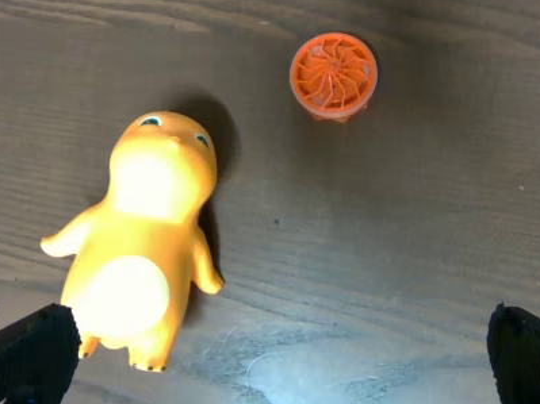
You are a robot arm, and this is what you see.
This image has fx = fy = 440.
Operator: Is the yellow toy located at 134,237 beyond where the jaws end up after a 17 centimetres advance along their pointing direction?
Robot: no
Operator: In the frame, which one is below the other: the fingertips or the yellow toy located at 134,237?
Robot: the fingertips
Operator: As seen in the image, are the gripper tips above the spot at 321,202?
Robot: no
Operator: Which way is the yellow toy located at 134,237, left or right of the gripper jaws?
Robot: left
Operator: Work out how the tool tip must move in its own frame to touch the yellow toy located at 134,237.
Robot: left: 7.4 centimetres, then down: 5.8 centimetres, then forward: 12.1 centimetres
